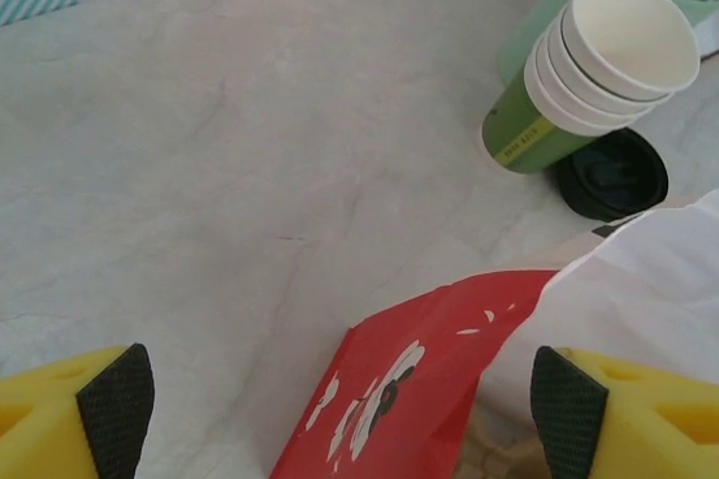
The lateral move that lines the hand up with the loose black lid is 236 millimetres right.
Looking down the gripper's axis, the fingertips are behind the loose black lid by 326 millimetres.
